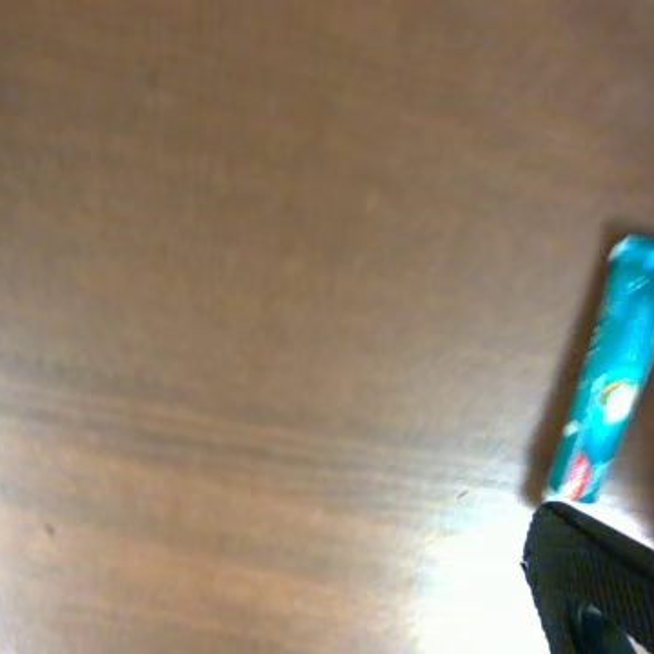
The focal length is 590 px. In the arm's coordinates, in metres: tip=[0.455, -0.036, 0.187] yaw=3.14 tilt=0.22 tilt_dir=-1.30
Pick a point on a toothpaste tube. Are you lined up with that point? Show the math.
Toothpaste tube: pixel (653, 262)
Spot straight below the gripper: (275, 302)
Error right in the picture ≈ 0.165 m
Error up in the picture ≈ 0.022 m
Picture right, in the arm's axes = (cos(yaw), sin(yaw)) = (cos(3.14), sin(3.14)) = (-1.000, 0.002)
Picture up, in the arm's axes = (-sin(yaw), cos(yaw)) = (-0.002, -1.000)
Move = error right × picture right + error up × picture up = 0.165 × (-1.000, 0.002) + 0.022 × (-0.002, -1.000) = (-0.165, -0.022) m
Goal = tip + move = (0.455, -0.036) + (-0.165, -0.022) = (0.290, -0.058) m
Length of the move = √((-0.165)² + (-0.022)²) = 0.166 m
Lined up (within 0.02 m)? 0.166 ≥ 0.02, so no
